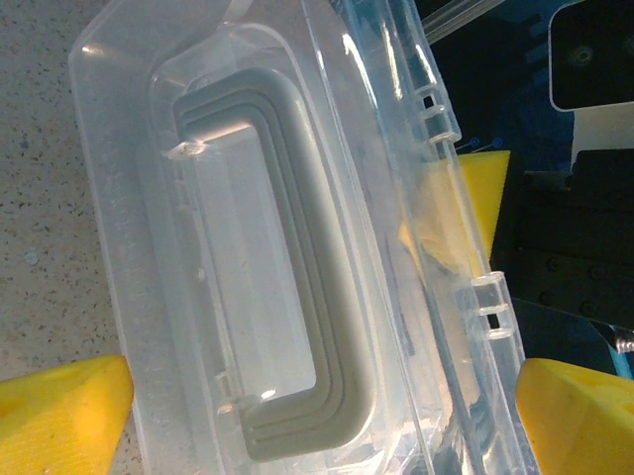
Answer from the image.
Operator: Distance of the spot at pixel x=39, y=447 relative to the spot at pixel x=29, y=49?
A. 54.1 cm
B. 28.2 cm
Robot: B
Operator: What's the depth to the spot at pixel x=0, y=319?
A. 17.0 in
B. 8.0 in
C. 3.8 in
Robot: B
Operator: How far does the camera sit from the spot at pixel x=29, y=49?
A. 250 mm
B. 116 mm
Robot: A
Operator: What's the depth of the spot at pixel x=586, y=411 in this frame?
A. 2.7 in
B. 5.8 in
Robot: A
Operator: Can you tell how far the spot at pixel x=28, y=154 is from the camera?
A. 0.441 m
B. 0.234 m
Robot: B
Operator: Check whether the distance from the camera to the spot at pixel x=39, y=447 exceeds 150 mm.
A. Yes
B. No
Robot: B
